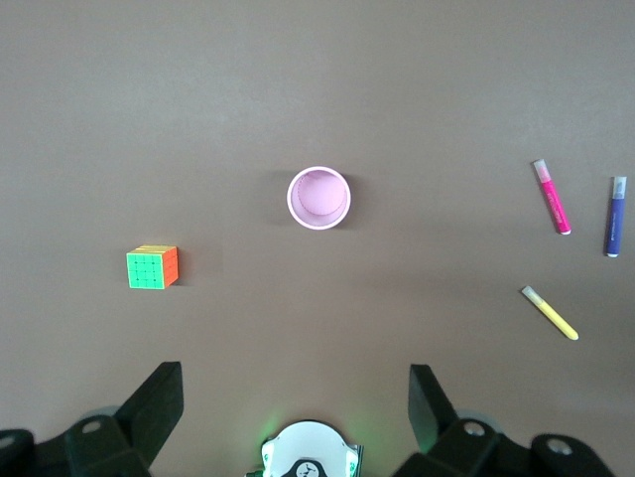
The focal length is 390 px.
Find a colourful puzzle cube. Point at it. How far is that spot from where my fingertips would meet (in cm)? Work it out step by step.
Where the fingertips would meet: at (295, 388), depth: about 16.4 cm
Colourful puzzle cube: at (153, 263), depth: about 62.3 cm
Forward = object depth - fingertip depth = 62.3 - 16.4 = 45.9 cm
Right of the fingertips: about -26.1 cm
Down from the fingertips: about -2.8 cm
Total distance = sqrt(forward^2 + right^2 + down^2) = sqrt(45.9^2 + (-26.1)^2 + (-2.8)^2) = 52.9 cm
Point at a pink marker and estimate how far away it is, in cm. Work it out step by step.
Location: (541, 168)
Opposite edges: (538, 160), (566, 233)
Apparent span = sqrt((566 - 538)^2 + (233 - 160)^2) = 78 px
Real span: about 13.0 cm
Distance = focal length * real span / apparent span = 390 * 13.0 / 78 = 65.0 cm
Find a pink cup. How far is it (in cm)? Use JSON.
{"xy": [318, 196], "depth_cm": 63.8}
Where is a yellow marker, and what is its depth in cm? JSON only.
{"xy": [528, 290], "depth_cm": 65.8}
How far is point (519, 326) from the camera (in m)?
0.678
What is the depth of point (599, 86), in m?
0.586
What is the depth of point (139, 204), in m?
0.662
